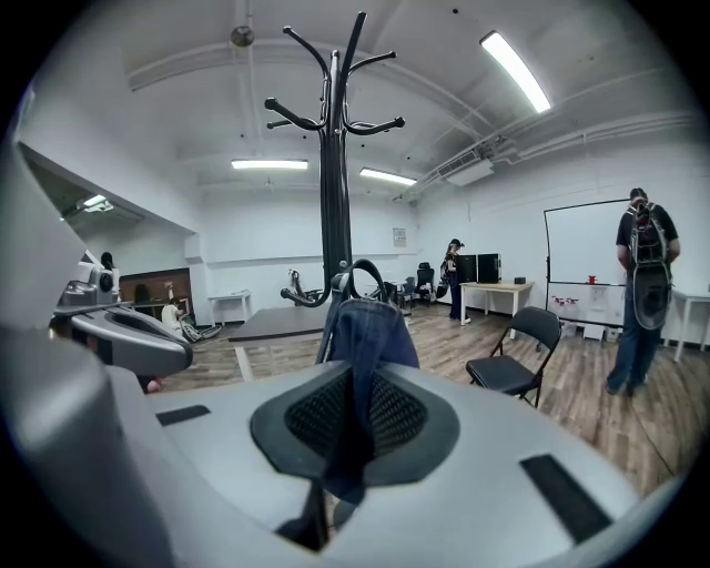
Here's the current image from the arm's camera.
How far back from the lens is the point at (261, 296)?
It's 3.39 meters away.

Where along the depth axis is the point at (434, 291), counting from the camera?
4.19 meters from the camera.

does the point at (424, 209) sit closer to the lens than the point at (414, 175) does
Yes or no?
no

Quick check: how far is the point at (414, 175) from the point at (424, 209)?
Just about 1.04 meters.

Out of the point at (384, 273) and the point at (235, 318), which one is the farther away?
The point at (384, 273) sits farther back.

